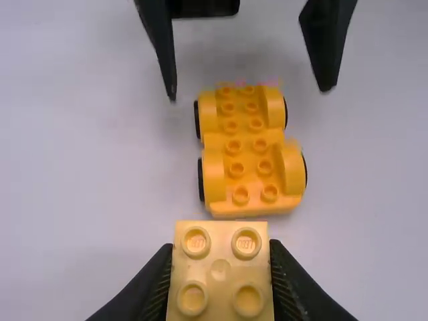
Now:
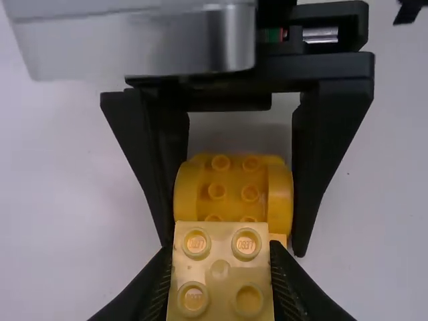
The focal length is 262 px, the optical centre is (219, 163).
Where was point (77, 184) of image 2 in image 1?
[107, 127]
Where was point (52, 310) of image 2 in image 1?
[103, 213]
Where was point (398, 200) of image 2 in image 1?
[357, 120]
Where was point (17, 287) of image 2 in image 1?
[69, 201]
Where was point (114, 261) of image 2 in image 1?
[150, 176]
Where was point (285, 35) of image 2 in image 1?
out of view
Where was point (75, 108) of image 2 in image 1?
[93, 74]
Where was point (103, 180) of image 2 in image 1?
[129, 123]
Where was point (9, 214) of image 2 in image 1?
[49, 153]
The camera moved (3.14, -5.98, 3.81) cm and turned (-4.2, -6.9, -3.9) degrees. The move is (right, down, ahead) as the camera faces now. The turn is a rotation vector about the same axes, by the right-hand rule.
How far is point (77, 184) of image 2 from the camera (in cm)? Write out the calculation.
Same point in image 1: (107, 127)
Lens distortion: small
Without the rotation = (107, 127) rotated by (4.2, 6.9, 3.9) degrees = (145, 103)
Parallax in y = 103 - 184 = -81 px
Pixels from centre = 103 - 163 = -60 px
Depth = (focal length · move down - pixels from centre · move ahead) / parallax = (262 · (-5.98) - (-60) · 3.81) / (-81) = (-1566.76 - (-228.6)) / (-81) = -1338.16 / (-81) = 16.5 cm
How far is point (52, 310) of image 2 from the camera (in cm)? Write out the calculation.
Same point in image 1: (103, 213)
Lens distortion: small
Without the rotation = (103, 213) rotated by (4.2, 6.9, 3.9) degrees = (138, 185)
Parallax in y = 185 - 310 = -125 px
Pixels from centre = 185 - 163 = 22 px
Depth = (focal length · move down - pixels from centre · move ahead) / parallax = (262 · (-5.98) - 22 · 3.81) / (-125) = (-1566.76 - 83.82) / (-125) = -1650.58 / (-125) = 13.2 cm
